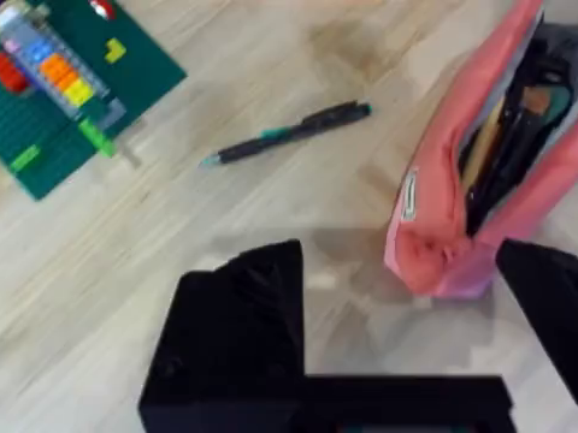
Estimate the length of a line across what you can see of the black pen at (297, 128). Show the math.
Real span ≈ 14.0 cm
Opposite edges: (205, 159), (370, 105)
Span in the image = √((370 − 205)² + (159 − 105)²) = 174 px
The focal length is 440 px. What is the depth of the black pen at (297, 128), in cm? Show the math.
Depth = focal length × real span / span in the image = 440 × 14.0 / 174 = 35.4 cm
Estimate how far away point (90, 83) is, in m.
0.306
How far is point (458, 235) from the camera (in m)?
0.254
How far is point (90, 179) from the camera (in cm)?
35.6
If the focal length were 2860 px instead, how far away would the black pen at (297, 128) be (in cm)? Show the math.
Depth = focal length × real span / span in the image = 2860 × 14.0 / 174 = 230.1 cm
